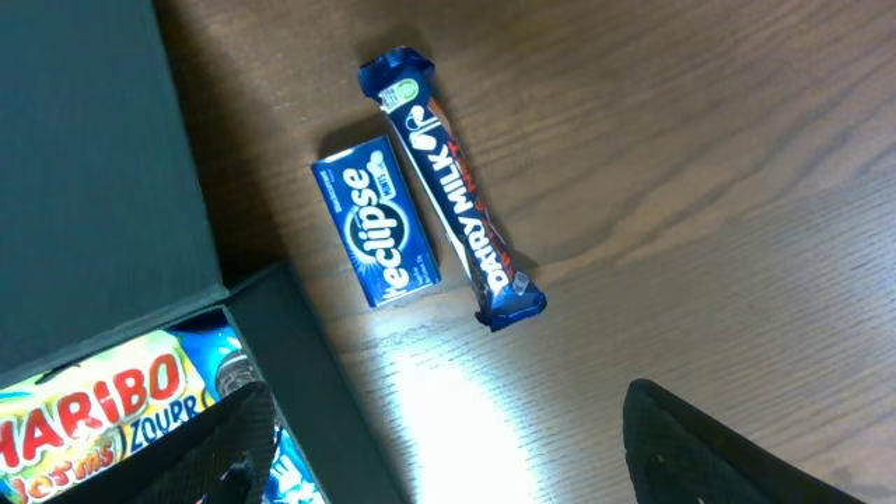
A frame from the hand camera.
The real width of the blue Eclipse box is roughly four centimetres.
The blue Eclipse box lies at roughly twenty-two centimetres from the camera.
The longest measurement of the blue Eclipse box is around eight centimetres.
